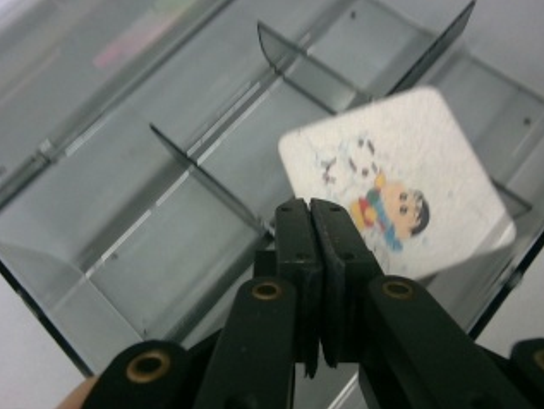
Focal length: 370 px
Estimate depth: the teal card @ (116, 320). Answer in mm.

Can't see any teal card.

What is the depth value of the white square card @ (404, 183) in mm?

Approx. 117 millimetres.

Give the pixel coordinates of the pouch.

No pouch in view.

